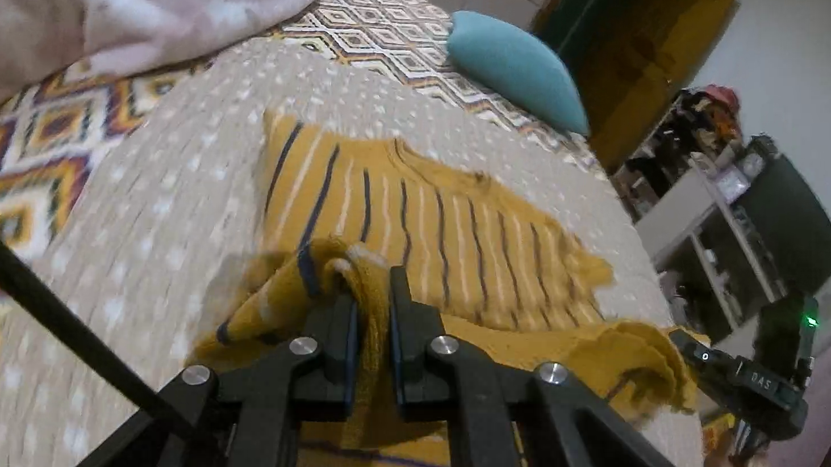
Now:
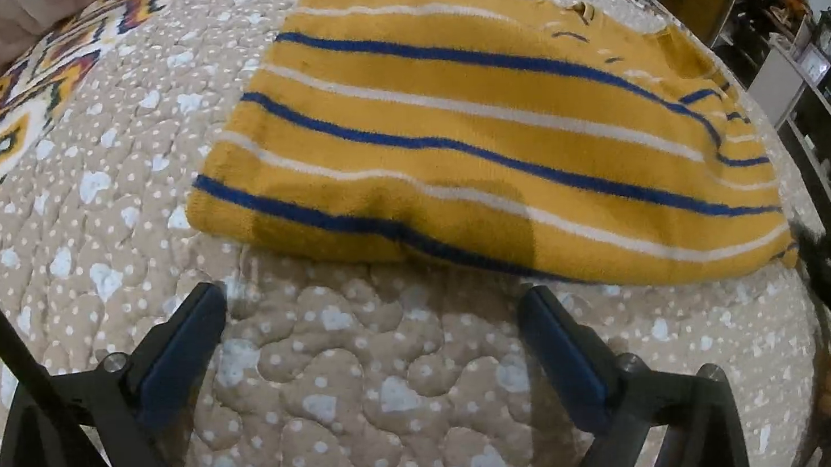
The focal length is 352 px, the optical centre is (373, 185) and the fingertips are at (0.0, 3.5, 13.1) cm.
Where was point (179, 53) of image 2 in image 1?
[162, 199]
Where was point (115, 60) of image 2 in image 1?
[109, 183]
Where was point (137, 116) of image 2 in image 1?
[137, 258]
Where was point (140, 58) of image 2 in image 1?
[130, 189]
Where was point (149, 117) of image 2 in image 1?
[147, 262]
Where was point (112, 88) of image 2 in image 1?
[111, 218]
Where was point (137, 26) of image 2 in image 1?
[121, 135]
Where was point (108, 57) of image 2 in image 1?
[101, 173]
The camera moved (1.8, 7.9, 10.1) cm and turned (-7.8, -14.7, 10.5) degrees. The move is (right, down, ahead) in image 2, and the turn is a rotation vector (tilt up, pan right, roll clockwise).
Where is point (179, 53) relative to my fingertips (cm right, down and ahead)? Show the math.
Same point in image 1: (162, 199)
Lens distortion: too large to triangulate
Depth by eye ≈ 17.8 cm
Right of the camera ≈ -11.7 cm
Down from the camera ≈ -8.0 cm
Offset = (right, down, depth) − fingertips = (-11.7, -8.0, 17.8) − (0.0, 3.5, 13.1) = (-11.7, -11.5, 4.7) cm
Between the fingers? no
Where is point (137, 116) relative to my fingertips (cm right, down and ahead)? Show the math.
Same point in image 1: (137, 258)
Lens distortion: large, but it mostly cancels out here
Without the rotation = (137, 258) rotated by (7.8, 14.7, -10.5) degrees = (264, 232)
Disparity in x = 264 − 137 = 127 px
Pixels from centre = 264 − 373 = -109 px
Depth = (focal length × move right − pixels from centre × move ahead) ÷ disparity = (352 × 1.8 − (-109) × 10.1) ÷ 127 = (633.6 − (-1100.9)) ÷ 127 = 1734.5 ÷ 127 = 13.7 cm
Right of the camera ≈ -11.2 cm
Down from the camera ≈ -3.3 cm
Offset = (right, down, depth) − fingertips = (-11.2, -3.3, 13.7) − (0.0, 3.5, 13.1) = (-11.2, -6.8, 0.6) cm
Between the fingers? no
